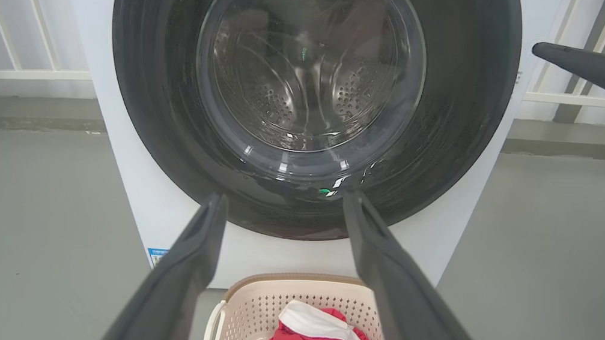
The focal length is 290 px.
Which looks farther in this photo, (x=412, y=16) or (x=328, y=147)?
(x=328, y=147)

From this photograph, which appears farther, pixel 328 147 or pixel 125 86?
pixel 328 147

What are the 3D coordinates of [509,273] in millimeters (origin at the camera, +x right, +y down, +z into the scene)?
(513, 258, 735)

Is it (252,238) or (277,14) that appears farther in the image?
(252,238)

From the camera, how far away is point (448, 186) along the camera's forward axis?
1.376ft

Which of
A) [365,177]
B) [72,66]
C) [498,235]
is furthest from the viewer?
[72,66]

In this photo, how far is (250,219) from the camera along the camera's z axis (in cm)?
46.6

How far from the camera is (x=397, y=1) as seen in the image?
0.359m

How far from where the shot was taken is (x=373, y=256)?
2.97 inches

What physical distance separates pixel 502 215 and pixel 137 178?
3.368ft

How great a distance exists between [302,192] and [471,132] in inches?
9.66

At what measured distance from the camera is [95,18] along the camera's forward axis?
35.1 centimetres

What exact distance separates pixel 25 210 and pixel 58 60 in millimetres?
745

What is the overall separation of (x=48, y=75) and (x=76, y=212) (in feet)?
2.593

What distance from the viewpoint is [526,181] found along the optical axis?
113.1 centimetres

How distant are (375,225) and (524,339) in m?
0.732

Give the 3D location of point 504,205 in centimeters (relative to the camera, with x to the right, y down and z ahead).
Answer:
(66.8, 12.0, 98.8)

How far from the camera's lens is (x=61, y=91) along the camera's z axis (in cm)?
137.6

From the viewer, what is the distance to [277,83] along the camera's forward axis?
0.449 m

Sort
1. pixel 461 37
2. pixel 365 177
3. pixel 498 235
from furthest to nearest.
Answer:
1. pixel 498 235
2. pixel 365 177
3. pixel 461 37

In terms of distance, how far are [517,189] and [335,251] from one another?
0.887m

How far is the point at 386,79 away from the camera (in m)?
0.425

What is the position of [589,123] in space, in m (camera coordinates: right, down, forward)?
(1.470, -0.241, 1.522)
